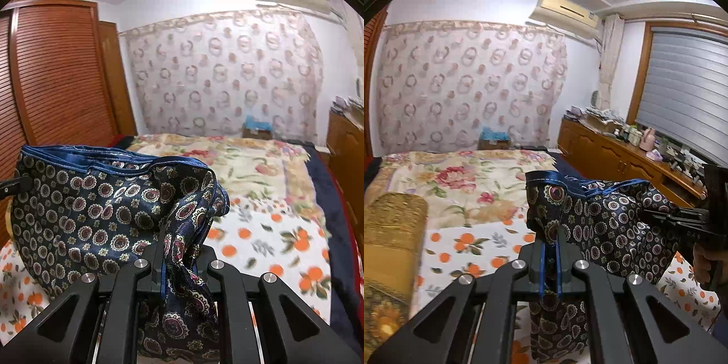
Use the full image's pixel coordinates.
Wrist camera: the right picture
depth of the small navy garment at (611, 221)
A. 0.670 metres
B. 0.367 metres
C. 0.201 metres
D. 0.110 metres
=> C.
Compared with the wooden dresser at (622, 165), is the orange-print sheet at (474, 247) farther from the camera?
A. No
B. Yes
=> A.
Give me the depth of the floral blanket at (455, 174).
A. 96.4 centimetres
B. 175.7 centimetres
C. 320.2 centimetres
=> A.
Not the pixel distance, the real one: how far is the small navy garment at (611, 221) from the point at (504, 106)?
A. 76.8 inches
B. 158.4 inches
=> A.
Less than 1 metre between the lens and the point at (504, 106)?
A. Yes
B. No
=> B.
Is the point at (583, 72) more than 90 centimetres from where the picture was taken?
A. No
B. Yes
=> B.
